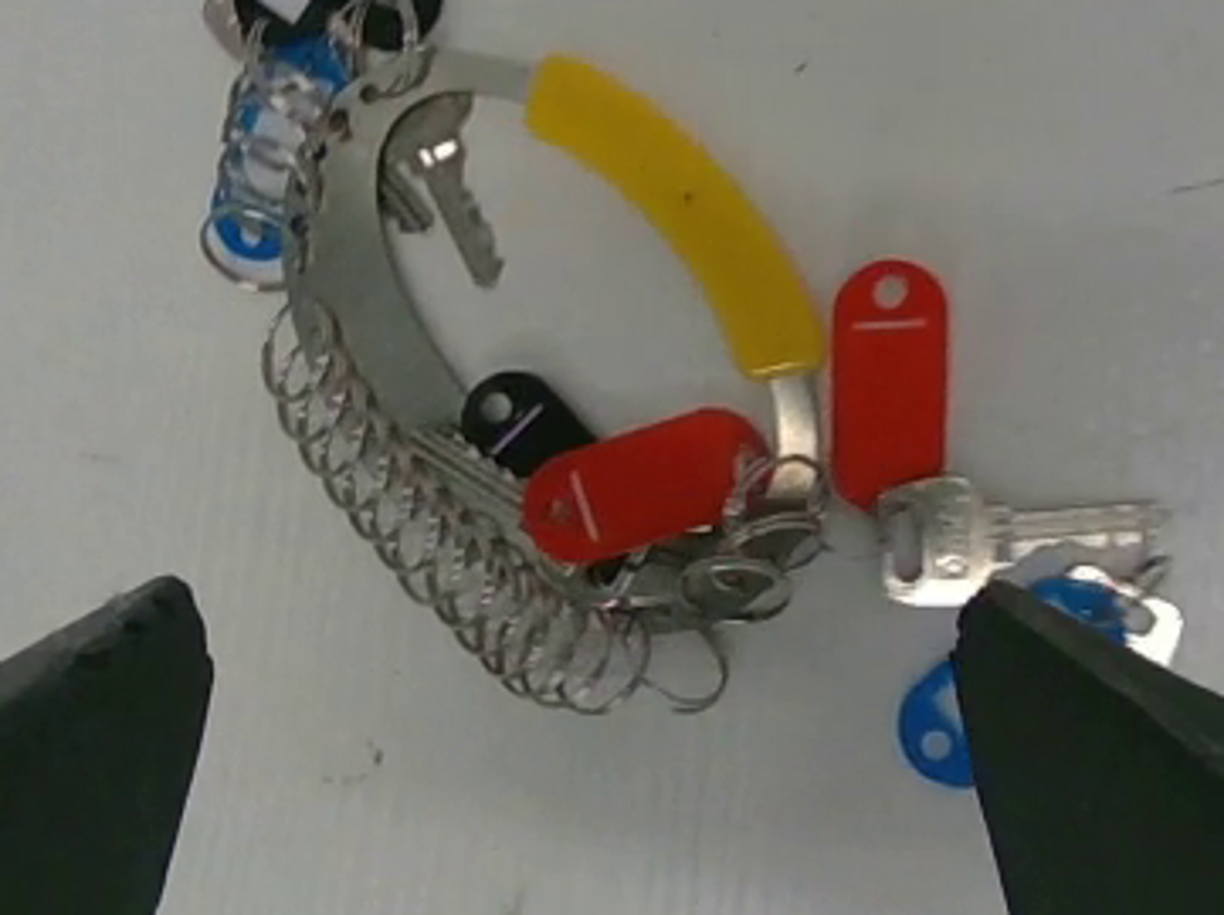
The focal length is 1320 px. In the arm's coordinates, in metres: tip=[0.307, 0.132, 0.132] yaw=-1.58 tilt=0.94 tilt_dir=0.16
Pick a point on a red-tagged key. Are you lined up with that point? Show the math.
Red-tagged key: pixel (645, 486)
Spot straight below the gripper: (713, 564)
Gap right in the picture ≈ -0.012 m
Gap up in the picture ≈ 0.015 m
Picture right, in the arm's axes = (cos(yaw), sin(yaw)) = (cos(-1.58), sin(-1.58)) = (-0.009, -1.000)
Picture up, in the arm's axes = (-sin(yaw), cos(yaw)) = (1.000, -0.009)
Move = gap right × picture right + gap up × picture up = -0.012 × (-0.009, -1.000) + 0.015 × (1.000, -0.009) = (0.015, 0.012) m
New position = tip + move = (0.307, 0.132) + (0.015, 0.012) = (0.322, 0.144) m
Length of the move = √(0.015² + 0.012²) = 0.019 m
Lined up (within 0.02 m)? 0.019 < 0.02, so yes
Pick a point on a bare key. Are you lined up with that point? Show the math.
Bare key: pixel (947, 543)
Spot straight below the gripper: (713, 564)
Gap right in the picture ≈ 0.044 m
Gap up in the picture ≈ 0.003 m
Picture right, in the arm's axes = (cos(yaw), sin(yaw)) = (cos(-1.58), sin(-1.58)) = (-0.009, -1.000)
Picture up, in the arm's axes = (-sin(yaw), cos(yaw)) = (1.000, -0.009)
Move = gap right × picture right + gap up × picture up = 0.044 × (-0.009, -1.000) + 0.003 × (1.000, -0.009) = (0.003, -0.044) m
New position = tip + move = (0.307, 0.132) + (0.003, -0.044) = (0.310, 0.088) m
Length of the move = √(0.003² + (-0.044)²) = 0.044 m
Lined up (within 0.02 m)? 0.044 ≥ 0.02, so no
